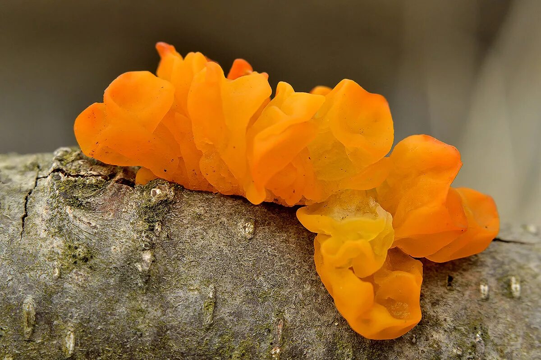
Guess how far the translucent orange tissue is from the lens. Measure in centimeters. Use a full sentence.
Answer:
The camera sees the translucent orange tissue at a depth of 6.1cm.
